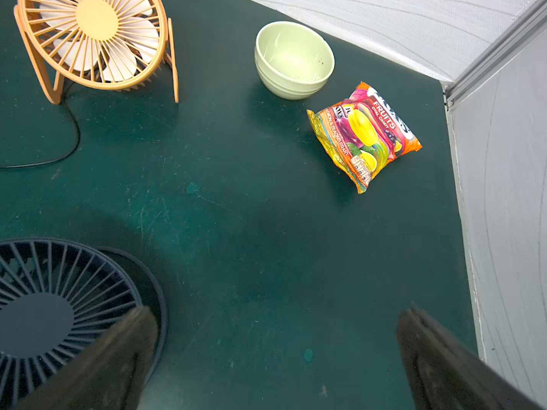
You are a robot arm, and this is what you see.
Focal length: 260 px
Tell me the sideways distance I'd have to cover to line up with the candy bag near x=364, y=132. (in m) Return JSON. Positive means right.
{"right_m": 0.128}
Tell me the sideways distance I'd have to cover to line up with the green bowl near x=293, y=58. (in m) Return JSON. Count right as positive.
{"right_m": 0.034}
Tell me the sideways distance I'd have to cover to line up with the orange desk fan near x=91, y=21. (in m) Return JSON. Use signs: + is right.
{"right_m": -0.193}
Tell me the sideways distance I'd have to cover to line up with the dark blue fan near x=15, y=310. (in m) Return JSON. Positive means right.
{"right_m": -0.154}
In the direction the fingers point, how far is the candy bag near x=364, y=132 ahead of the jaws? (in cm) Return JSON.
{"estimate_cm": 28.7}
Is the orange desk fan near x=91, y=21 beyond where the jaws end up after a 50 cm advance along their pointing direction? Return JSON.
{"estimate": false}
